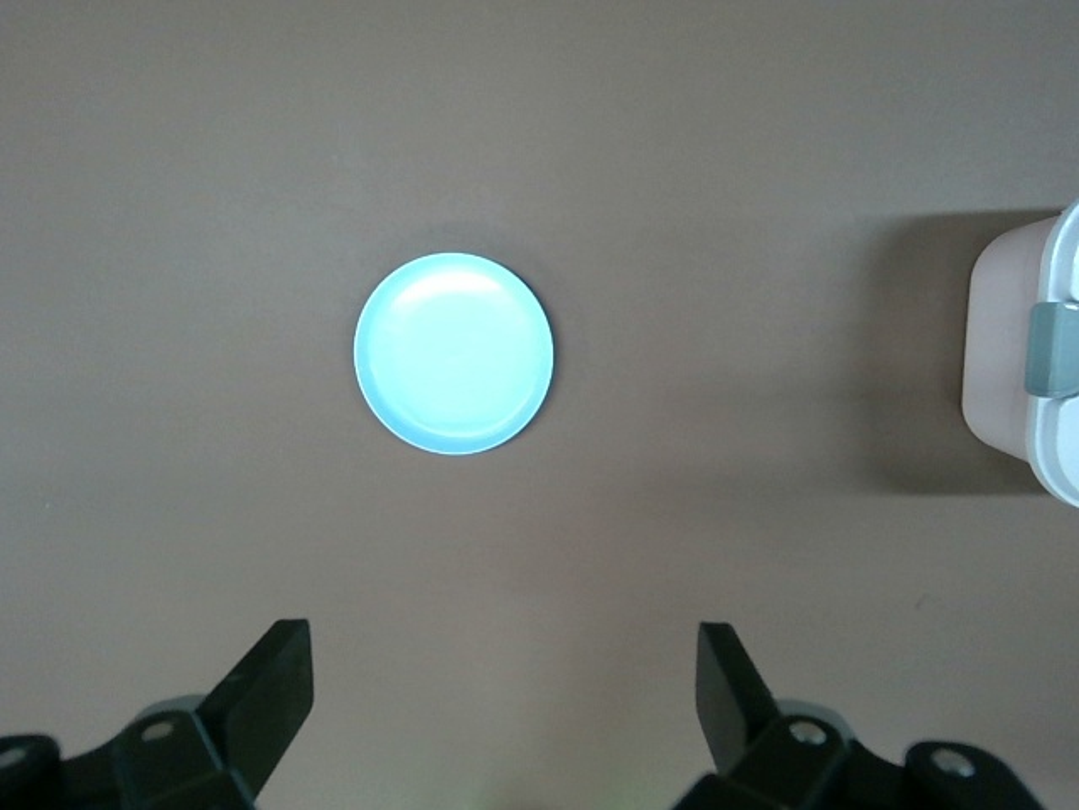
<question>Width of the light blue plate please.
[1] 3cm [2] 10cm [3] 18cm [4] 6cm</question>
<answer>[3]</answer>
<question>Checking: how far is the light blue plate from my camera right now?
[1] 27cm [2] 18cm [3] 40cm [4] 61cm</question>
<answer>[4]</answer>
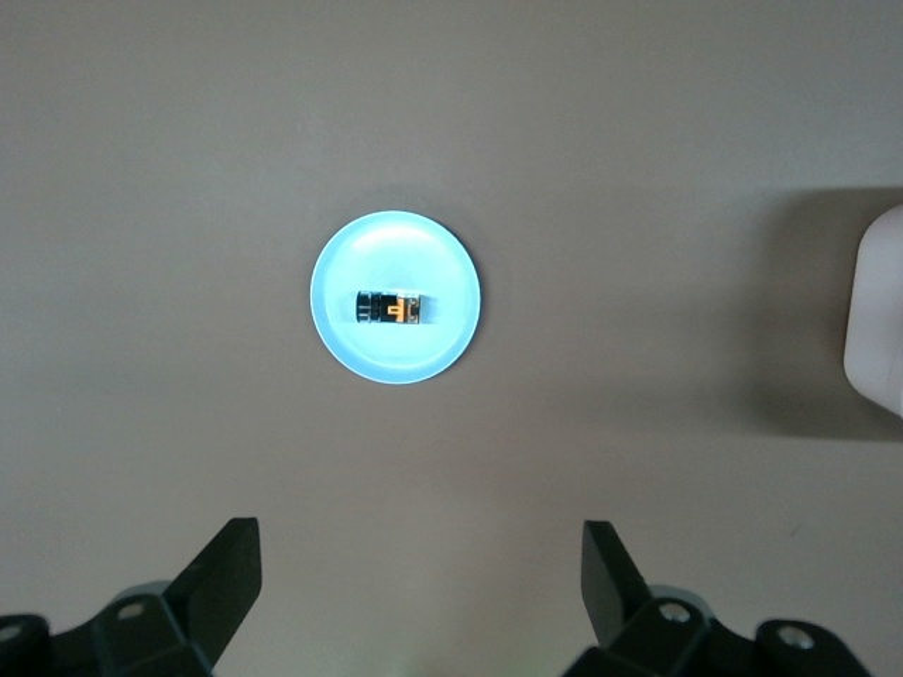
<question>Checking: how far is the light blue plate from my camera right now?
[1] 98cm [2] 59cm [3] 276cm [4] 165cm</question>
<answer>[2]</answer>
